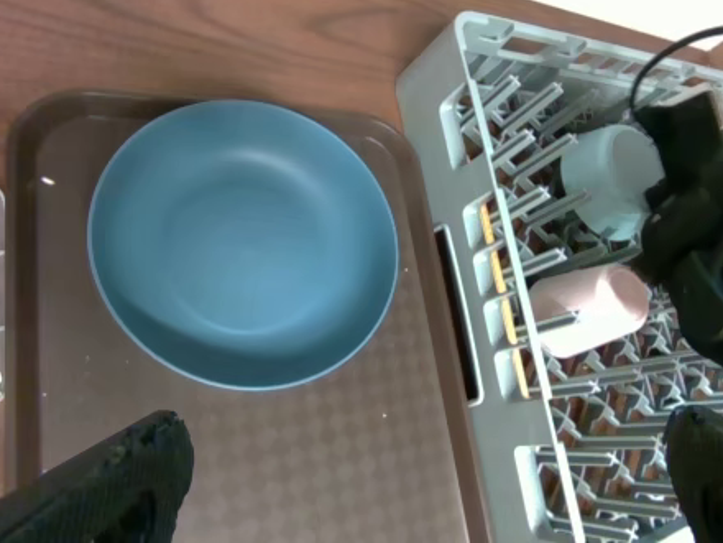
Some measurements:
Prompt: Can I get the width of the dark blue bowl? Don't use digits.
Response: twenty centimetres

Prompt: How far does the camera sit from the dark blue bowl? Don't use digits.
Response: forty centimetres

